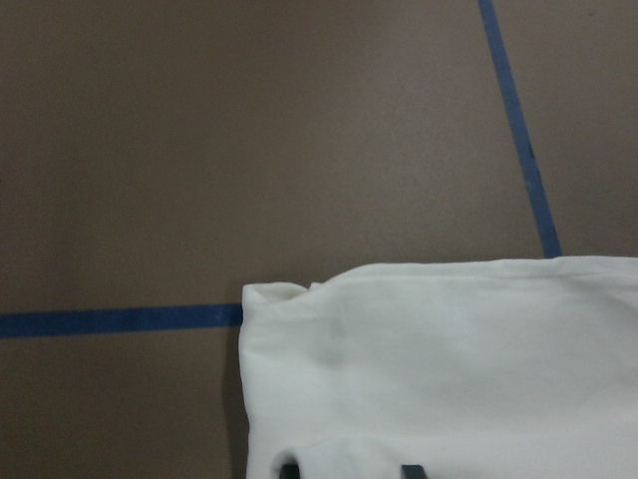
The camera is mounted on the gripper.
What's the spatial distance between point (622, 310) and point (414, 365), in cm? My estimate is 11.0 cm.
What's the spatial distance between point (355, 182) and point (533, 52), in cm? My estimate is 15.1 cm.
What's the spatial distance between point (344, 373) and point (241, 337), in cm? My estimate is 4.4 cm.
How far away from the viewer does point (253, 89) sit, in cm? Around 24.8 cm.
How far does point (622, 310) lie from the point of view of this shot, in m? 0.221 m from the camera.
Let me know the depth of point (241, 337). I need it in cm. About 18.8 cm.
